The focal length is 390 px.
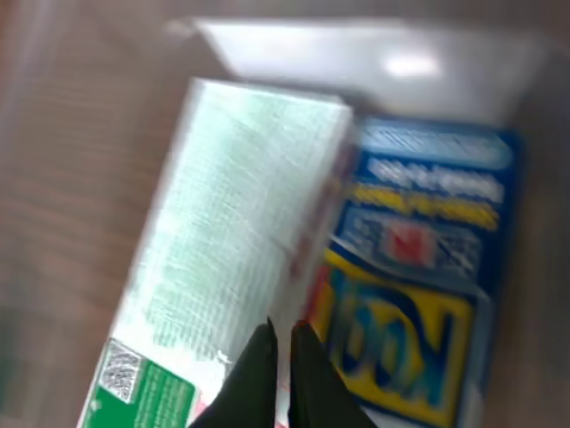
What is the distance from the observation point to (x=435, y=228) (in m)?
0.12

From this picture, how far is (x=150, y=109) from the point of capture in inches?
7.81

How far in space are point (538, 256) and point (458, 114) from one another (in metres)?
0.06

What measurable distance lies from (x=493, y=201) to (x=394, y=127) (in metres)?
0.04

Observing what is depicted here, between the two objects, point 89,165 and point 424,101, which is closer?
point 424,101

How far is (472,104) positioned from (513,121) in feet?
0.06

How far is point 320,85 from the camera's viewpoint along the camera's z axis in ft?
0.57

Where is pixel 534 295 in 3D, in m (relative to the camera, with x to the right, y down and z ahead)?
(0.088, 0.029, 0.135)

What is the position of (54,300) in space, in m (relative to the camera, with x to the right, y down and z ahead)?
(-0.116, 0.043, 0.191)

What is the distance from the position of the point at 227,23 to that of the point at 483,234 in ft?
0.52

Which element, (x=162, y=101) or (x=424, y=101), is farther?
(x=162, y=101)

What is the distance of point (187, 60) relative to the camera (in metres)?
0.20

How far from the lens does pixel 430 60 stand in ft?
0.53

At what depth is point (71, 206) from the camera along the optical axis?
20.0cm

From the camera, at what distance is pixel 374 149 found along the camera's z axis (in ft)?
0.42

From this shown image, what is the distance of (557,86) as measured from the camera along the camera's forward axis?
0.481 ft

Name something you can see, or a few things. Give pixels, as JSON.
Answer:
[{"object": "green-and-white box", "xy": [227, 226]}]

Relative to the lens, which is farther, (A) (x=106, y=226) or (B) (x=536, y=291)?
(A) (x=106, y=226)
